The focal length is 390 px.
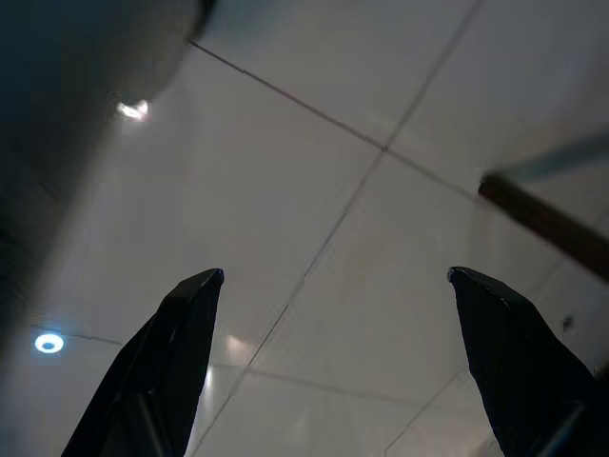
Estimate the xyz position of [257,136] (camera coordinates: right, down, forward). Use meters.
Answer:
(-0.068, -0.128, 0.564)

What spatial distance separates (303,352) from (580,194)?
681 millimetres

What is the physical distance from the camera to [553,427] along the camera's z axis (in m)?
0.069

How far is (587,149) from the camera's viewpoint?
2.633 feet

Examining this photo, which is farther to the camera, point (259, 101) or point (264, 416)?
point (264, 416)

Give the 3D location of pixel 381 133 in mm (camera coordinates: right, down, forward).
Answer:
(124, -147, 626)

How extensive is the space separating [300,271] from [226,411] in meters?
0.354

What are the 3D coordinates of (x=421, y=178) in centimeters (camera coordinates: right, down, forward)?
(20.8, -8.2, 68.9)

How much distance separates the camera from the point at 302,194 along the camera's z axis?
2.050 ft

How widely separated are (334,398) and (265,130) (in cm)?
61.4

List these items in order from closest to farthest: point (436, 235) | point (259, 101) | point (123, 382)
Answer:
1. point (123, 382)
2. point (259, 101)
3. point (436, 235)

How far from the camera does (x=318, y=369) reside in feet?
2.694

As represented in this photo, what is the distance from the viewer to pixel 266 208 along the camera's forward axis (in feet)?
2.038

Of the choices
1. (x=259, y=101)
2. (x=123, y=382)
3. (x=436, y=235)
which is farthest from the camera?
(x=436, y=235)

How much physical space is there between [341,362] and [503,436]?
2.572 ft

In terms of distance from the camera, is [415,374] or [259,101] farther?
[415,374]

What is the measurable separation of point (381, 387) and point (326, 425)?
15.1 cm

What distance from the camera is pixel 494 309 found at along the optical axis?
0.301ft

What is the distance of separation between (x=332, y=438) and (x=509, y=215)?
2.089 ft

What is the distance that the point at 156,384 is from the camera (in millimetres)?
70

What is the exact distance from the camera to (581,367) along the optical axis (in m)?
0.072

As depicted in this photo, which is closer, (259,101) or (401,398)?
(259,101)

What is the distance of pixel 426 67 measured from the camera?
598 millimetres
